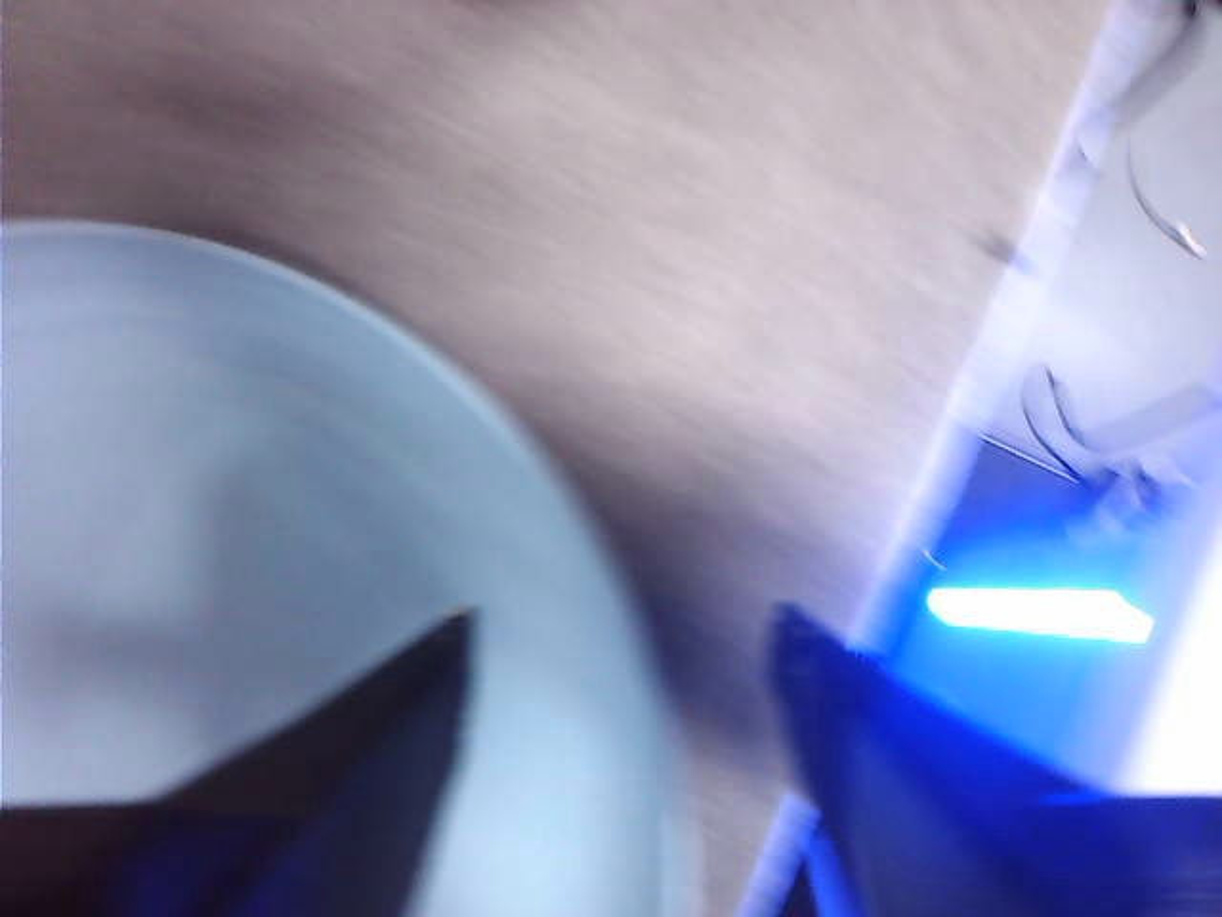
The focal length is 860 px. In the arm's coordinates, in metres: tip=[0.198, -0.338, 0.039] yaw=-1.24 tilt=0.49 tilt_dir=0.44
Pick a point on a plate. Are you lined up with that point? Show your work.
Plate: at (231, 554)
Where the gripper would land: (634, 624)
Offset right in the image ≈ -0.077 m
Offset up in the image ≈ 0.014 m
Image right, in the arm's axes = (cos(yaw), sin(yaw)) = (cos(-1.24), sin(-1.24)) = (0.325, -0.946)
Image up, in the arm's axes = (-sin(yaw), cos(yaw)) = (0.946, 0.325)
Move = offset right × image right + offset up × image up = -0.077 × (0.325, -0.946) + 0.014 × (0.946, 0.325) = (-0.012, 0.077) m
Target = tip + move = (0.198, -0.338) + (-0.012, 0.077) = (0.186, -0.261) m
Length of the move = √((-0.012)² + 0.077²) = 0.078 m
Lined up (within 0.02 m)? 0.078 ≥ 0.02, so no
